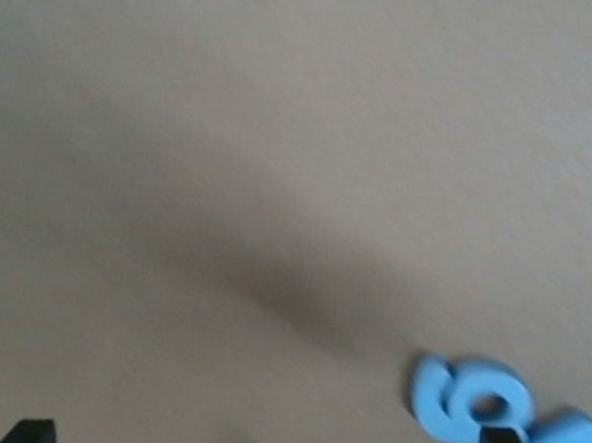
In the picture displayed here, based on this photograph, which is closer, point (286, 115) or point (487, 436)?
point (487, 436)

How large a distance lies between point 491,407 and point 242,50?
0.124 meters

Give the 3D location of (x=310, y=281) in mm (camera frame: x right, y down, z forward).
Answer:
(4, 17, 206)

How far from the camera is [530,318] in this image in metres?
0.204

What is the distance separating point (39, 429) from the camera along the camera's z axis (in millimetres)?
148

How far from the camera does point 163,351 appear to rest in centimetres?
21.3

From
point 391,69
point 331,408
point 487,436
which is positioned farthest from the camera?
point 331,408

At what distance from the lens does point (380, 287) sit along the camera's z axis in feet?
0.671

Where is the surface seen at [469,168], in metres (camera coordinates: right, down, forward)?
(0.048, -0.015, 0.196)

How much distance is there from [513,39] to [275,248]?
87 millimetres

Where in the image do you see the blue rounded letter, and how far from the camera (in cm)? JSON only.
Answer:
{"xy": [465, 399], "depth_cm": 20.3}

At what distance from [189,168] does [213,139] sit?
0.036 ft

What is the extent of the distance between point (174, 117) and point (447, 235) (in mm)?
83

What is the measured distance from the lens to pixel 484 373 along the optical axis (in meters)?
0.202

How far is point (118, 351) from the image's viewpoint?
0.214m

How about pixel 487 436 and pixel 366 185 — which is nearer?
pixel 487 436

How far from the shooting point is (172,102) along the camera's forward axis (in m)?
0.197

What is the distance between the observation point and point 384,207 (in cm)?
20.0
